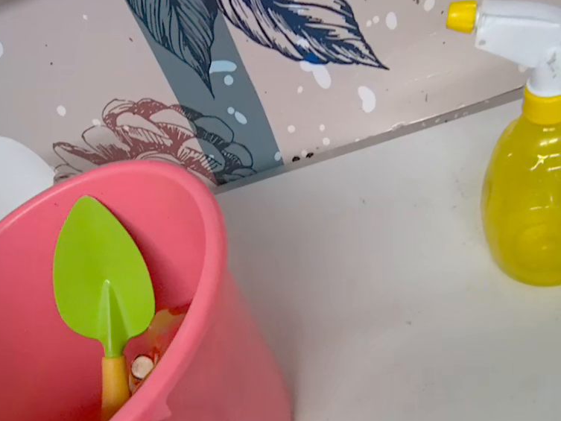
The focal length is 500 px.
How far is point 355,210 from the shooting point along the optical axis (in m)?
0.49

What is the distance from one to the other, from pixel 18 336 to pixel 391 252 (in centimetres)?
30.0

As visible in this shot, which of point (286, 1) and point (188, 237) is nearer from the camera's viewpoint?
point (188, 237)

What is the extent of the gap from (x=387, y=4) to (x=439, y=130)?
0.416ft

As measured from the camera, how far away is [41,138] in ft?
2.03

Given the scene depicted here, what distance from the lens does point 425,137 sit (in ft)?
1.73

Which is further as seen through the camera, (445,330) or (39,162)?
(39,162)

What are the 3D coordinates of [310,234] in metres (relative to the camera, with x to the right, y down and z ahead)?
(0.030, 0.024, 0.496)

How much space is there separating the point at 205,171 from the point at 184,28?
15.7cm

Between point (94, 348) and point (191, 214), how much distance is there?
0.14m

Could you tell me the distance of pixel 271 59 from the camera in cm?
56.5

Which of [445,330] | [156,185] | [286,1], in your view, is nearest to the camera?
[156,185]

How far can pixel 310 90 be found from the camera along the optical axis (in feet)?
1.91

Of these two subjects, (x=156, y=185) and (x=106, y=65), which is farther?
(x=106, y=65)

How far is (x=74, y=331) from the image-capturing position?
37.5 centimetres

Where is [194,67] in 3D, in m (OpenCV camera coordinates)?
(-0.090, -0.138, 0.571)

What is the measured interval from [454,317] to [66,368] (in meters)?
0.30

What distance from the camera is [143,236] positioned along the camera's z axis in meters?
0.36

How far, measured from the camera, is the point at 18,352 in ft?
1.14

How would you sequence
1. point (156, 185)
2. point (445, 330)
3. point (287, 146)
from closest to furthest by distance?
point (156, 185) < point (445, 330) < point (287, 146)

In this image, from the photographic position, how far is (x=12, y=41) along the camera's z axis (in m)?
0.55

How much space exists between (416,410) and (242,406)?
13.5cm

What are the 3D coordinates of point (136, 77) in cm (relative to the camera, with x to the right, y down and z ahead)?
(-15.4, -13.0, 57.9)
